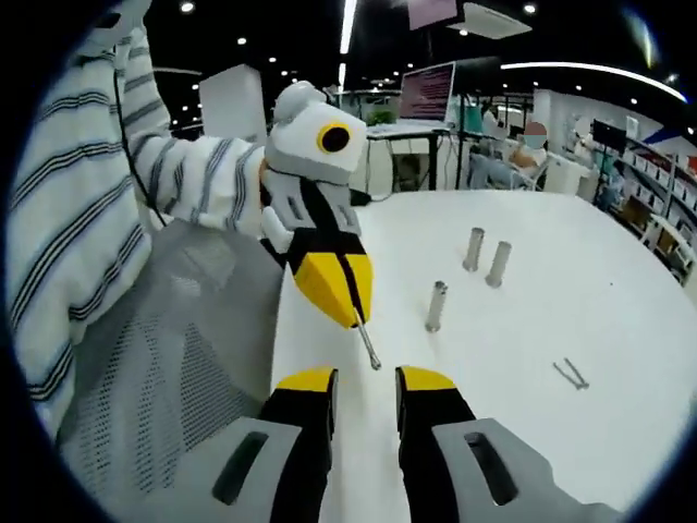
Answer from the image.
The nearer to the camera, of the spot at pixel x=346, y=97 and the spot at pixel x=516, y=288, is the spot at pixel x=516, y=288.
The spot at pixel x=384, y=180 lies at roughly 177 cm from the camera.
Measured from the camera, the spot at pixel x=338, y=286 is 13 cm away.
